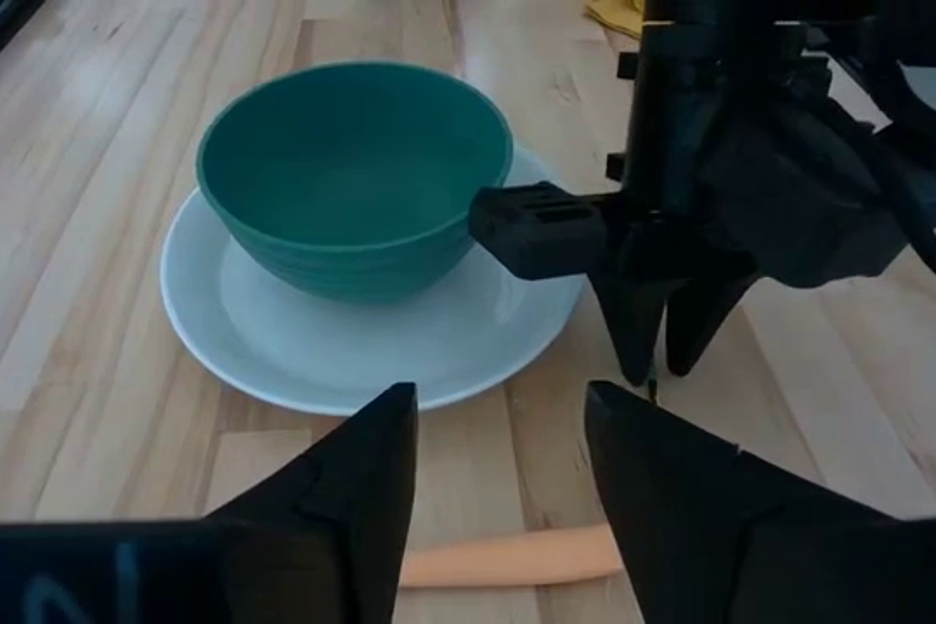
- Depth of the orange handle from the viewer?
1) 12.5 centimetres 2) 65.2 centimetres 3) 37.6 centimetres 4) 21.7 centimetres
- 4
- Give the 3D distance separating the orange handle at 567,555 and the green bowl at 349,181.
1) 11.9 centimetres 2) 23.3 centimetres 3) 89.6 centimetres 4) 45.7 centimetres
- 2
